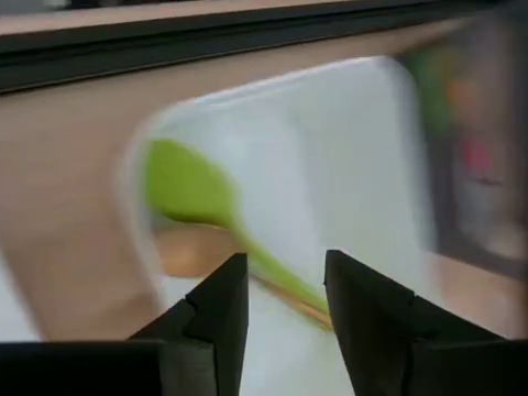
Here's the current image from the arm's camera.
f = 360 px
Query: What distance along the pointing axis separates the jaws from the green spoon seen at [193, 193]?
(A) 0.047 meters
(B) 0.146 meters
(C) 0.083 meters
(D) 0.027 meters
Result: (C) 0.083 meters
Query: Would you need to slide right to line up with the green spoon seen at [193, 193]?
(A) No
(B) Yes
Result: (A) No
